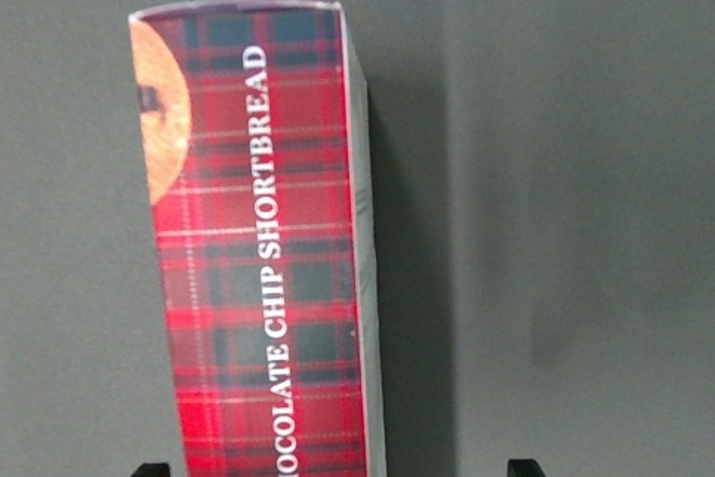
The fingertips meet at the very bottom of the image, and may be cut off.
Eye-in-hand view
What is the distance that the fingertips are from the red cookie box at (262,317) (m)? Just the number.
0.067
